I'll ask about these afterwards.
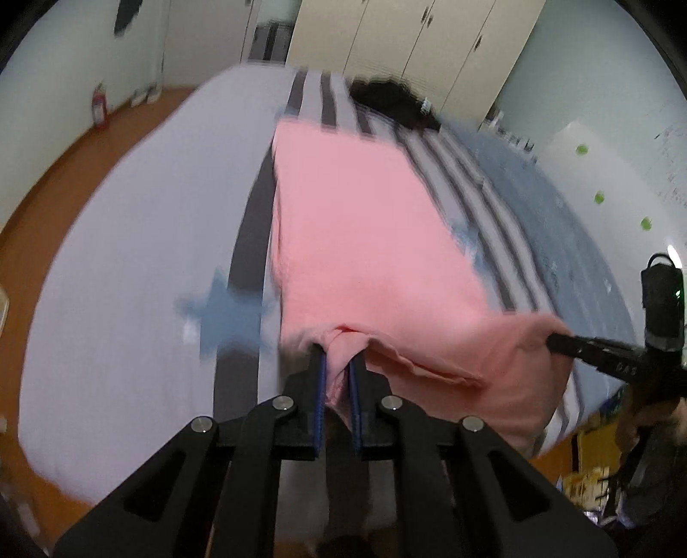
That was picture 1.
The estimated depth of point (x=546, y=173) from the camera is 129.1 centimetres.
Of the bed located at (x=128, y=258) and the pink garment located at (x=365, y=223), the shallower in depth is the bed.
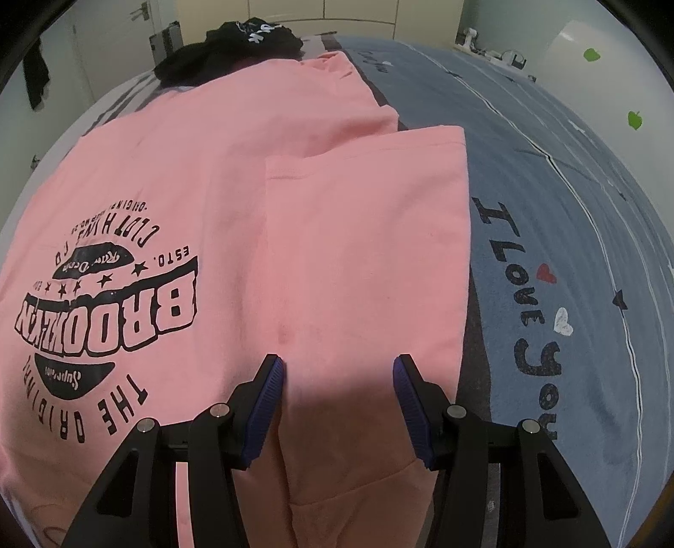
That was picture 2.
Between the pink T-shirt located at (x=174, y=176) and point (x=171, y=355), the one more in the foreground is point (x=171, y=355).
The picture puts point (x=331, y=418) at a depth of 10.3 centimetres.
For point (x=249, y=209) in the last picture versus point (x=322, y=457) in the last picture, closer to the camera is point (x=322, y=457) in the last picture.
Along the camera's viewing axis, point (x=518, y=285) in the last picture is 14.7 centimetres out.
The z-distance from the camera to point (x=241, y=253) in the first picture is 29.6 centimetres.
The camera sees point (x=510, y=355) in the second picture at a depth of 12.5 centimetres.
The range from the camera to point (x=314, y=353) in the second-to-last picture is 11.3 centimetres.
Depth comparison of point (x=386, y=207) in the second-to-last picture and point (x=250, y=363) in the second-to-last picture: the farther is point (x=386, y=207) in the second-to-last picture.
